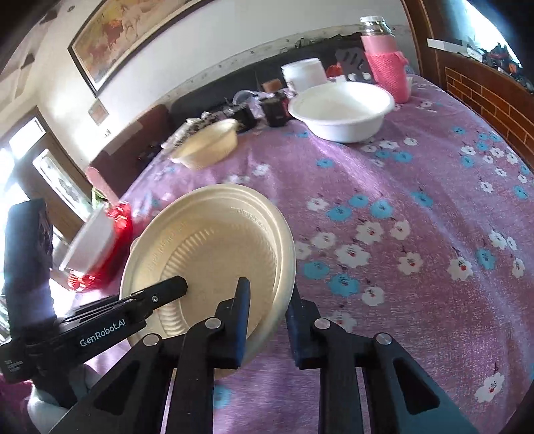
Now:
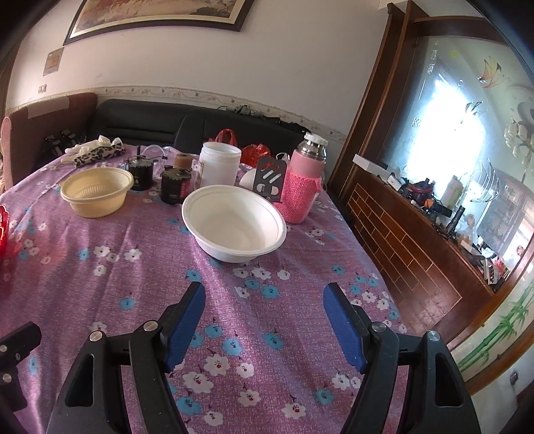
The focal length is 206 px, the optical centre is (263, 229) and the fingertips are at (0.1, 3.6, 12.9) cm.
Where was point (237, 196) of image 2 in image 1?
[335, 89]
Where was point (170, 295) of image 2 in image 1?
[308, 184]
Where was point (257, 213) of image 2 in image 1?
[361, 96]
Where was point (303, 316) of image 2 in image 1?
[442, 173]
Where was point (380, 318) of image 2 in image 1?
[515, 173]
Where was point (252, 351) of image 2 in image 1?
[402, 206]
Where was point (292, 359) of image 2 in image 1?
[444, 215]
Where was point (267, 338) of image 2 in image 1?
[414, 196]
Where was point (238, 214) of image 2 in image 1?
[344, 104]
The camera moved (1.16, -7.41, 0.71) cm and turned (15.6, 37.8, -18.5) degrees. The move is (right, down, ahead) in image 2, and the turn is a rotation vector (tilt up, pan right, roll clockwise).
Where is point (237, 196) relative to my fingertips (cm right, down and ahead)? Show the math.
In image 1: (335, 89)
Lens distortion: too large to triangulate
Estimated depth ≈ 34.6 cm
Right of the camera ≈ -4.5 cm
Down from the camera ≈ -5.7 cm
Offset = (right, down, depth) - fingertips = (-4.5, -5.7, 34.6) - (0.1, 3.6, 12.9) = (-4.6, -9.3, 21.7) cm
Would closing now pinch that exact spot? no
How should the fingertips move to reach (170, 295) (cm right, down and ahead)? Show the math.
In image 1: (308, 184)
Lens distortion: too large to triangulate
Estimated depth ≈ 21.7 cm
Right of the camera ≈ -11.1 cm
Down from the camera ≈ 7.7 cm
Offset = (right, down, depth) - fingertips = (-11.1, 7.7, 21.7) - (0.1, 3.6, 12.9) = (-11.2, 4.1, 8.8) cm
Would closing now pinch that exact spot? no
